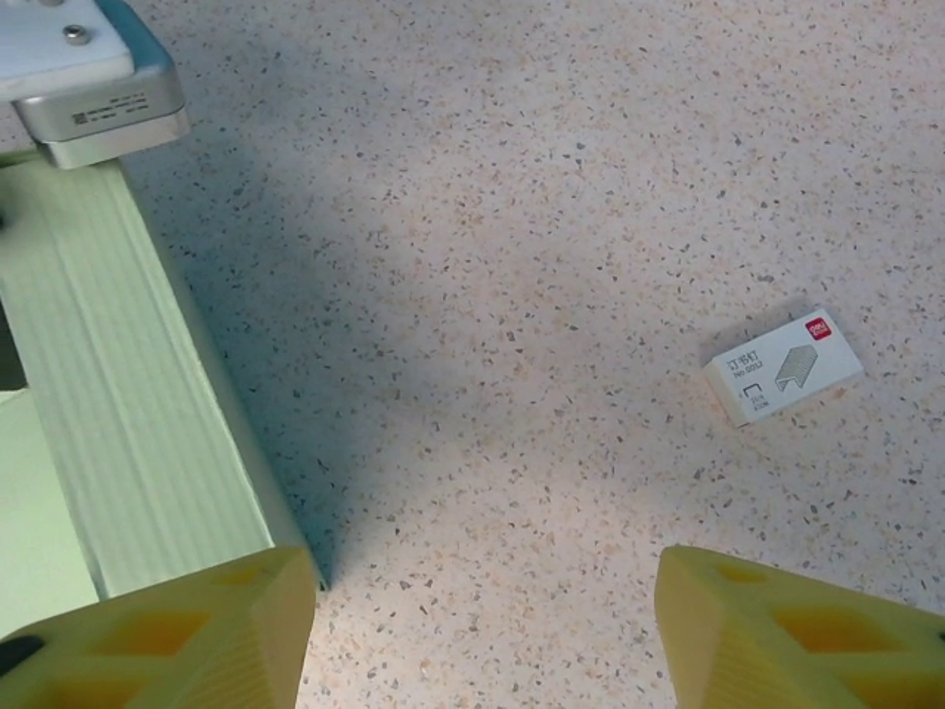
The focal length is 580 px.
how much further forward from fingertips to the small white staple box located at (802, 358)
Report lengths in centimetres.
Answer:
14.5 cm
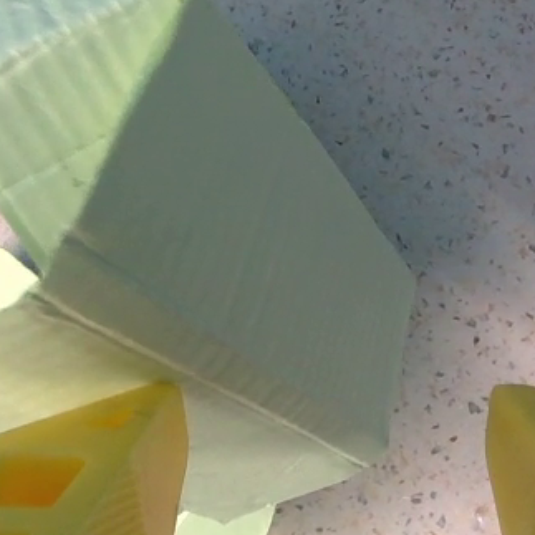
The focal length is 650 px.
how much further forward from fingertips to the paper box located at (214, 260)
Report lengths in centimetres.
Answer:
0.9 cm
